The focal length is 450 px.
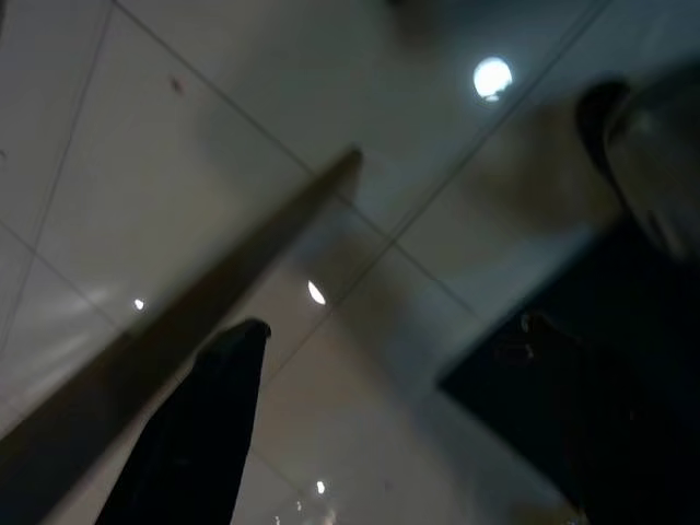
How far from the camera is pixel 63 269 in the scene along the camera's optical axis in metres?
0.933

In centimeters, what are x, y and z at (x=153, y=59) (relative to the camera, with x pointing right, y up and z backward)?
(-30.8, 31.1, -68.2)

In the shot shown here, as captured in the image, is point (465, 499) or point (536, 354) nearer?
point (536, 354)

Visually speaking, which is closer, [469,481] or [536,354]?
[536,354]

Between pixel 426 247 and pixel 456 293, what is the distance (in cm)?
8.6

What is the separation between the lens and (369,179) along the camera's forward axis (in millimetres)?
666

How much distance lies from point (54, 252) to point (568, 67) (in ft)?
3.246

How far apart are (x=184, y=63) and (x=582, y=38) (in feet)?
1.793

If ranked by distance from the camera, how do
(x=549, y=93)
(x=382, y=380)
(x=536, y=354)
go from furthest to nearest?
(x=382, y=380) > (x=549, y=93) > (x=536, y=354)

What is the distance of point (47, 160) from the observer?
0.834 metres

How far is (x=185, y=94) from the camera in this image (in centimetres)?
68.5

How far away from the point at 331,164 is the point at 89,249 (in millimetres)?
570

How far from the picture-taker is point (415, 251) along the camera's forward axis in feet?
2.272

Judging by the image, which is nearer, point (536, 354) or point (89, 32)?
point (536, 354)

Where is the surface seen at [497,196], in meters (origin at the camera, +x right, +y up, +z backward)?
(0.198, 0.091, -0.617)

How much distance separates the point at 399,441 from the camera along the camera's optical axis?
2.800 feet

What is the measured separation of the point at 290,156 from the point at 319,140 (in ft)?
0.184

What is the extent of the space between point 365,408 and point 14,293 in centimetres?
83.0

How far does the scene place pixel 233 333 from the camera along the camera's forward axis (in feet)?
0.326

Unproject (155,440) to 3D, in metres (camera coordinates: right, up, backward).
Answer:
(-0.032, -0.029, -0.073)

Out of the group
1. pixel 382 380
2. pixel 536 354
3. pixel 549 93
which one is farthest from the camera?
pixel 382 380

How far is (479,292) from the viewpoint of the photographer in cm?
67.9

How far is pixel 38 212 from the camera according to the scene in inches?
35.09
